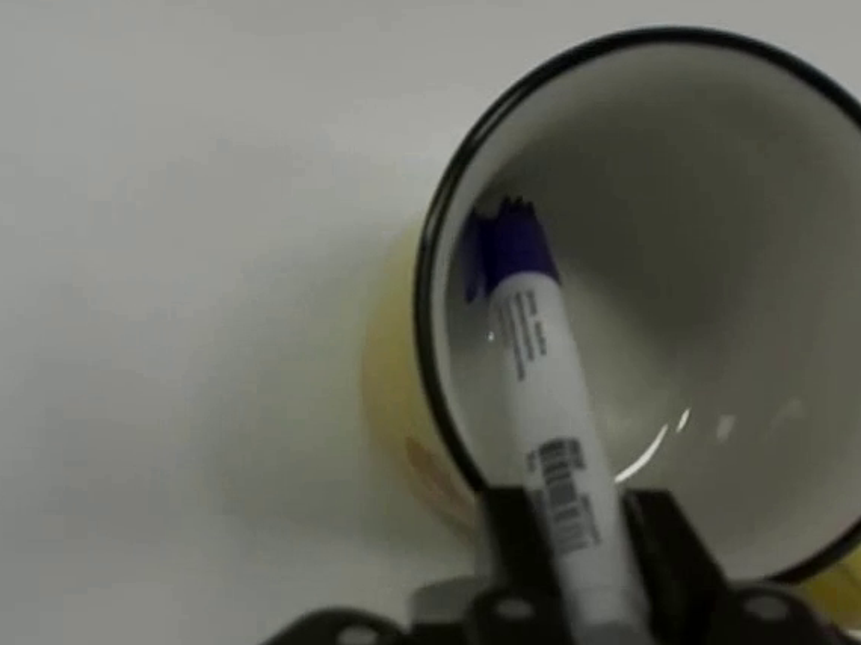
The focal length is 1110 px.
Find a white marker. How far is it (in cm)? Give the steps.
Location: (555, 435)
Opposite edges: (519, 453), (595, 432)
Size in pixels = √((595 - 519)² + (453 - 432)²) = 79 px
Actual size ≈ 1.2 cm
Depth = focal length × actual size / size in pixels = 1110 × 1.2 / 79 = 16.9 cm
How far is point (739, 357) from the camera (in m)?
0.24
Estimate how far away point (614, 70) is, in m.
0.18
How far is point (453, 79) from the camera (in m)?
0.26
